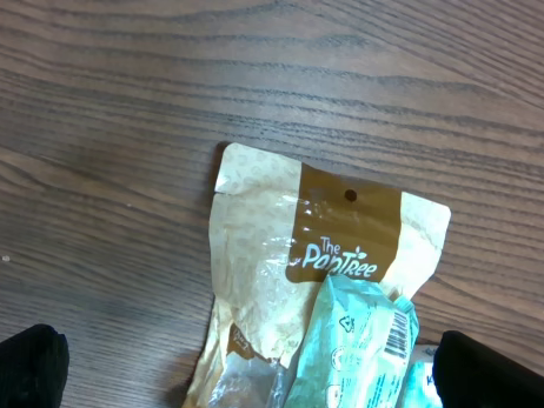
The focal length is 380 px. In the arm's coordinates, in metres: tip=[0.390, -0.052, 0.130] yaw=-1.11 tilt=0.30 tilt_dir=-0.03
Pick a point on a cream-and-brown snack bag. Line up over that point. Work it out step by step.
Cream-and-brown snack bag: pixel (307, 223)
Where the gripper would land: (215, 238)
Error right in the image ≈ 0.048 m
Error up in the image ≈ 0.009 m
Image right, in the arm's axes = (cos(yaw), sin(yaw)) = (cos(-1.11), sin(-1.11)) = (0.445, -0.896)
Image up, in the arm's axes = (-sin(yaw), cos(yaw)) = (0.896, 0.445)
Move = error right × image right + error up × image up = 0.048 × (0.445, -0.896) + 0.009 × (0.896, 0.445) = (0.029, -0.039) m
Target = tip + move = (0.390, -0.052) + (0.029, -0.039) = (0.419, -0.091) m
Distance to move = √(0.029² + (-0.039)²) = 0.049 m
Lined up before moving (within 0.02 m)? 0.049 ≥ 0.02, so no
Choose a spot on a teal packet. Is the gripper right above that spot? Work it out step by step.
Teal packet: pixel (362, 333)
Where the gripper would land: (215, 238)
Error right in the image ≈ 0.075 m
Error up in the image ≈ -0.049 m
Image right, in the arm's axes = (cos(yaw), sin(yaw)) = (cos(-1.11), sin(-1.11)) = (0.445, -0.896)
Image up, in the arm's axes = (-sin(yaw), cos(yaw)) = (0.896, 0.445)
Move = error right × image right + error up × image up = 0.075 × (0.445, -0.896) + (-0.049) × (0.896, 0.445) = (-0.011, -0.089) m
Target = tip + move = (0.390, -0.052) + (-0.011, -0.089) = (0.379, -0.141) m
Distance to move = √((-0.011)² + (-0.089)²) = 0.090 m
Lined up (within 0.02 m)? 0.090 ≥ 0.02, so no
